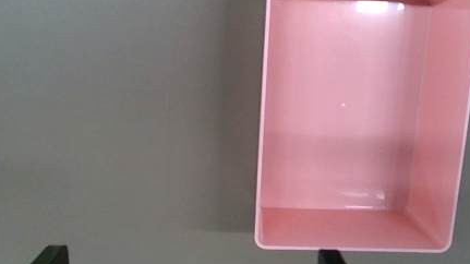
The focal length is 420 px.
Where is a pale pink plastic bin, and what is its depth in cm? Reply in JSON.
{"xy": [368, 114], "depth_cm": 57.8}
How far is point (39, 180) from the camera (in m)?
0.589
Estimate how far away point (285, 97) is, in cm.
57.2
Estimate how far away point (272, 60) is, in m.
0.563
